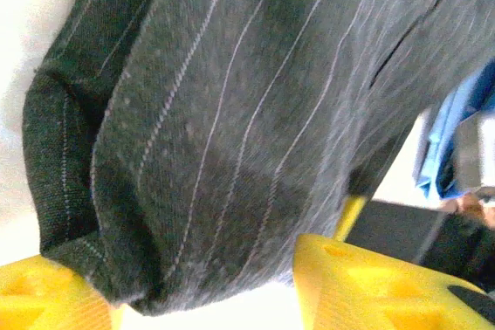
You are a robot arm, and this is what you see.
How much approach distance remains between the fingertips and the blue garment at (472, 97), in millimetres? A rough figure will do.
204

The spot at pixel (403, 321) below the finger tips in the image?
yes

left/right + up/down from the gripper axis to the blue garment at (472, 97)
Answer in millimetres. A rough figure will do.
right by 223; down by 35

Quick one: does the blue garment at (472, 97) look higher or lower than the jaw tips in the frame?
higher

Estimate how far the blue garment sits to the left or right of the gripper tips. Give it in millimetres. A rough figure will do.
right by 223

